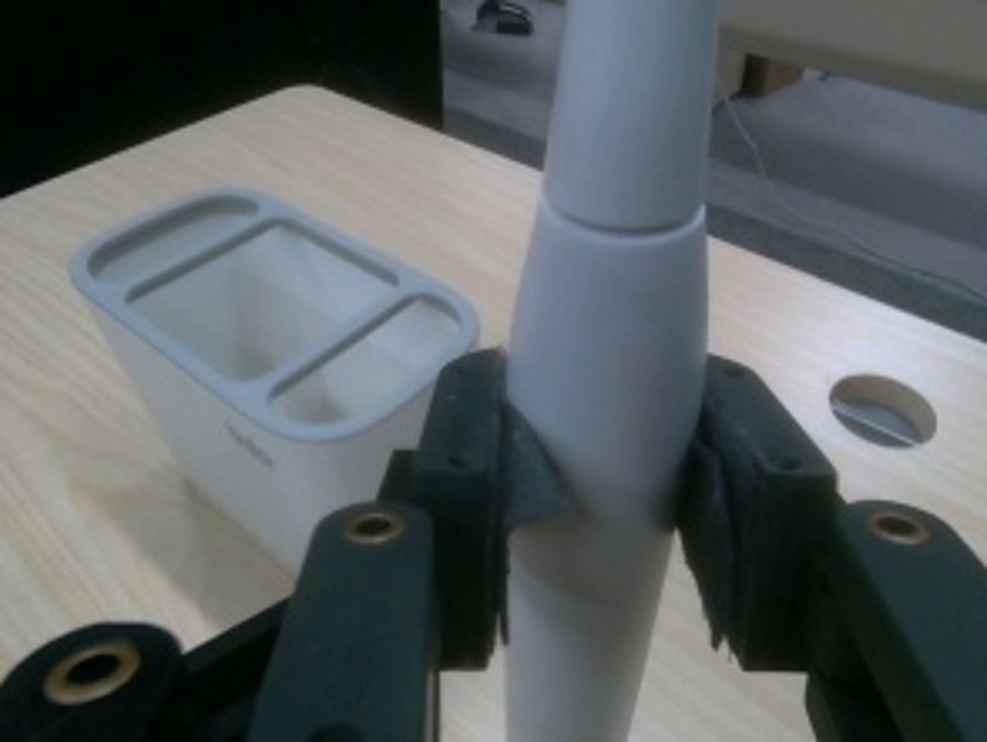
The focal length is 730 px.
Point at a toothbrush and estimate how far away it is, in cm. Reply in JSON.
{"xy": [605, 344], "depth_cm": 8.0}
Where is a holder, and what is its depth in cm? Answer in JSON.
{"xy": [270, 340], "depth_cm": 33.1}
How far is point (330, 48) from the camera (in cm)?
134.9
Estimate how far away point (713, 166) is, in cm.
190.5
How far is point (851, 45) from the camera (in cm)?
145.0
